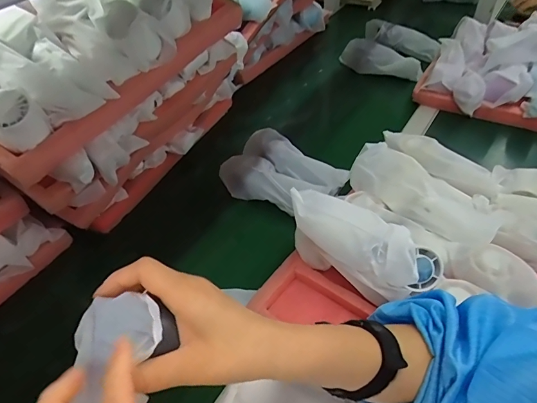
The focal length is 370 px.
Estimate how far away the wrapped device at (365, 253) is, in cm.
43.5
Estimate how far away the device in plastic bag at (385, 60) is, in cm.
85.9
